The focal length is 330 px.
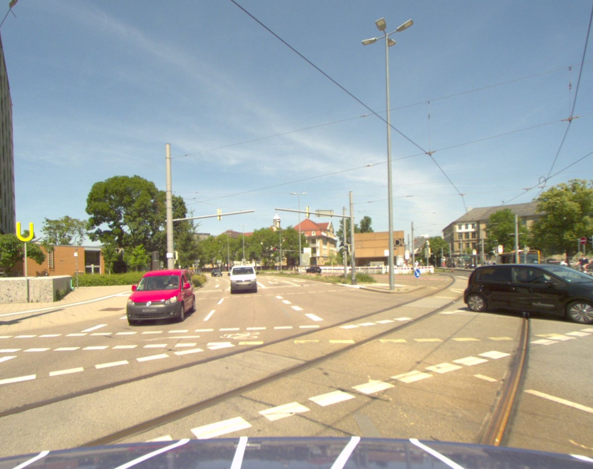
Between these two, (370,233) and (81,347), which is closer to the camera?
(81,347)

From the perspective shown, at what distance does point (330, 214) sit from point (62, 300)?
63.9ft

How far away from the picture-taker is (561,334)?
7893 mm

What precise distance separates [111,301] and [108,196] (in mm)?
48923

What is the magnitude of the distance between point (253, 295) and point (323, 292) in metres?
4.30

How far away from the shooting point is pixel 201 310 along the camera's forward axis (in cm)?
1407

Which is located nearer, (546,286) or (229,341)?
(229,341)

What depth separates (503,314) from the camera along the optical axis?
35.4ft

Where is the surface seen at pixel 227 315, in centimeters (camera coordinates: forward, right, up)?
(1236, -277, -314)

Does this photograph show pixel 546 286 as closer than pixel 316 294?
Yes

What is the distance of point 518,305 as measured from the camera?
987 cm

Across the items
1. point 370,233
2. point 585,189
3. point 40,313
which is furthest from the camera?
point 585,189

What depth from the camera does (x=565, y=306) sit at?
9.16m

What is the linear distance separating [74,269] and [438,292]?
136 ft

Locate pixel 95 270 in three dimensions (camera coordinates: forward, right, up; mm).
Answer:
(40853, -27504, -4748)

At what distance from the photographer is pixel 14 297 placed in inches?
603

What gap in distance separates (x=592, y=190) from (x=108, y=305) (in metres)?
106

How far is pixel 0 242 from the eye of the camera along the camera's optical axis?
29697 millimetres

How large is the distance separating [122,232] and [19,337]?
56.2 meters

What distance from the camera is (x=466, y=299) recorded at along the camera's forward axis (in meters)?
11.2

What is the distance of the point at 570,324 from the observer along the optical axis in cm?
899

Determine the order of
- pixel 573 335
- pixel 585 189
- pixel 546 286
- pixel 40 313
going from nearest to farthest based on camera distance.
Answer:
pixel 573 335, pixel 546 286, pixel 40 313, pixel 585 189

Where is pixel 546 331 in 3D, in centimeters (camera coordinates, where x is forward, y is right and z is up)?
(815, 541, -221)
